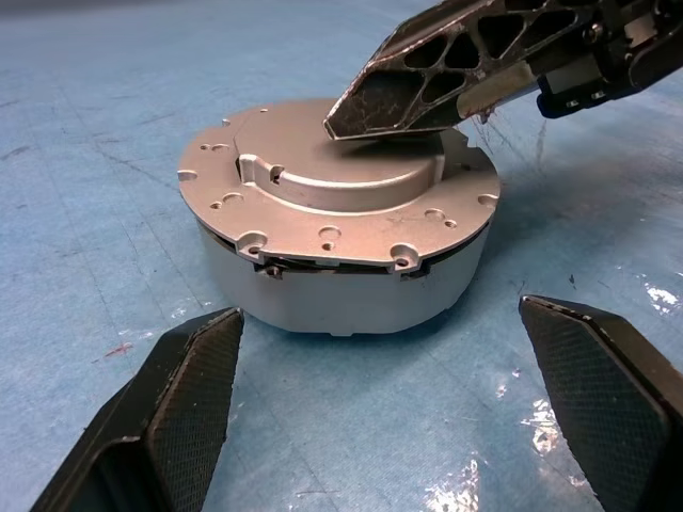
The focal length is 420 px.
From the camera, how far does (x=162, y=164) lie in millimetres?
197

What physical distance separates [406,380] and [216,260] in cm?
6.2

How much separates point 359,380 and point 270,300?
34mm

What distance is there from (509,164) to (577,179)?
0.102ft

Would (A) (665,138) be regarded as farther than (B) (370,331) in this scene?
Yes

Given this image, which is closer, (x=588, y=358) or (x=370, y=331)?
(x=588, y=358)

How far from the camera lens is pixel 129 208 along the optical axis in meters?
0.172

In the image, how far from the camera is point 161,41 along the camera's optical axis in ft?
1.049

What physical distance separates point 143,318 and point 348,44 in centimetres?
27.7

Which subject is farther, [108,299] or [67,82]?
[67,82]

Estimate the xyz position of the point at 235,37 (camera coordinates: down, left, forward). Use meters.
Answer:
(-0.175, 0.084, 0.328)

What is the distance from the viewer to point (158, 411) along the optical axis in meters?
0.063

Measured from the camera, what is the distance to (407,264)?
10.4 cm

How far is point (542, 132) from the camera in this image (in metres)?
0.225

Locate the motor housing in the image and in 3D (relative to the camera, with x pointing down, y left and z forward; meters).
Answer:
(352,289), at (0.007, -0.003, 0.105)

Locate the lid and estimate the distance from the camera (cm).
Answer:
(320, 181), 11.1 cm

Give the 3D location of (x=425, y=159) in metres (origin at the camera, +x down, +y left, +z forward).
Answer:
(-0.029, -0.024, 0.120)

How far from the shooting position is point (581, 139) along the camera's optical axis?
0.726 feet

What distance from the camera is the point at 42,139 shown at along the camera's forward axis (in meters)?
0.211
